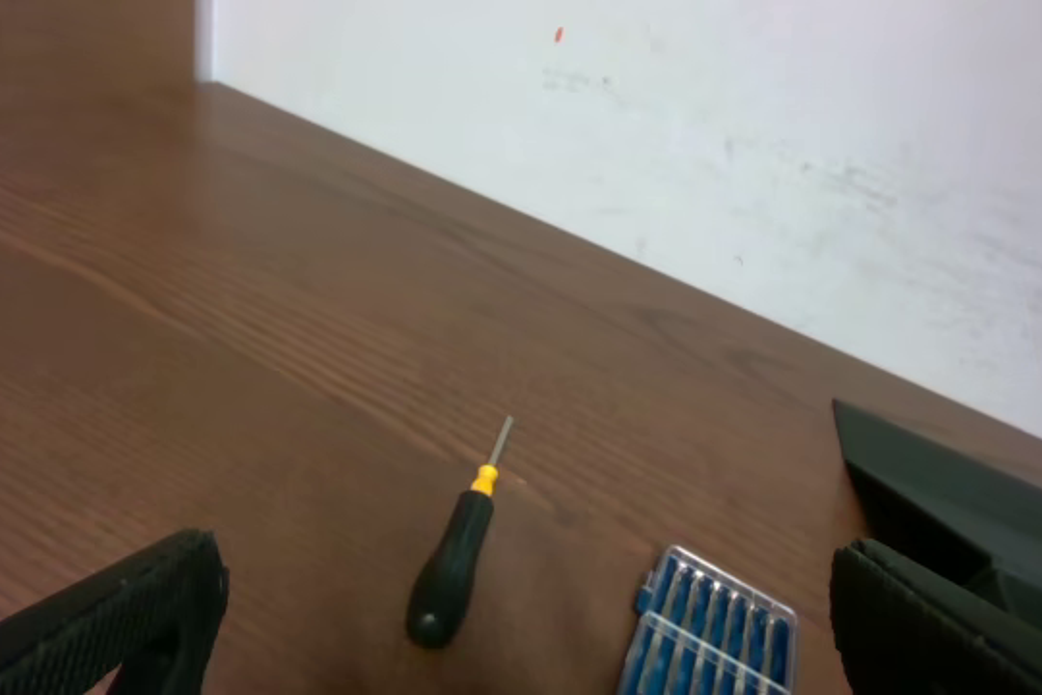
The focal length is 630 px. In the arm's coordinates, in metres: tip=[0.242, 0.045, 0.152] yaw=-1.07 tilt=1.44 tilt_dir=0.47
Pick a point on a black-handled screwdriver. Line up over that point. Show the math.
Black-handled screwdriver: at (454, 570)
Spot straight below the gripper: below the picture
Error right in the picture ≈ 0.012 m
Error up in the picture ≈ 0.105 m
Picture right, in the arm's axes = (cos(yaw), sin(yaw)) = (cos(-1.07), sin(-1.07)) = (0.480, -0.877)
Picture up, in the arm's axes = (-sin(yaw), cos(yaw)) = (0.877, 0.480)
Move = error right × picture right + error up × picture up = 0.012 × (0.480, -0.877) + 0.105 × (0.877, 0.480) = (0.098, 0.040) m
Target = tip + move = (0.242, 0.045) + (0.098, 0.040) = (0.340, 0.085) m
Length of the move = √(0.098² + 0.040²) = 0.106 m
Lined up to begin with (within 0.02 m)? 0.106 ≥ 0.02, so no
